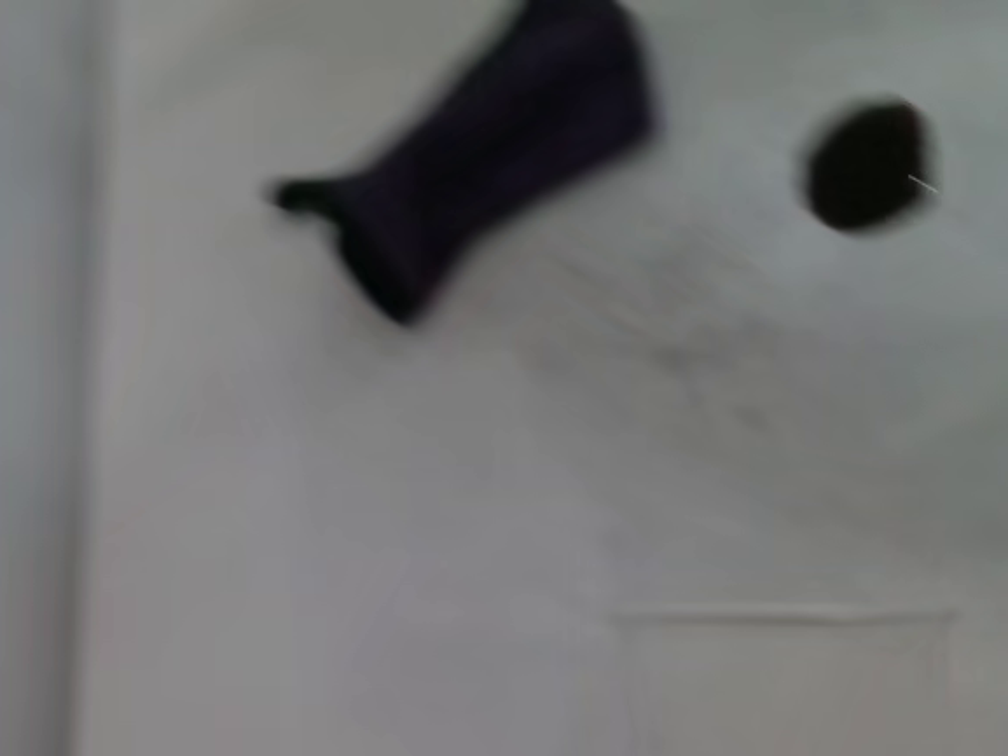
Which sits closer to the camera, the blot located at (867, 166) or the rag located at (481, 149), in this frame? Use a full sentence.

Weighing the blot located at (867, 166) against the rag located at (481, 149) for camera distance, the nearer is the blot.

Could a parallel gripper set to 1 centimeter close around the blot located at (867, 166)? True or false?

false

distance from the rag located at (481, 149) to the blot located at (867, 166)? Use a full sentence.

Taking depth into account, the rag located at (481, 149) and the blot located at (867, 166) are 11.9 centimeters apart.

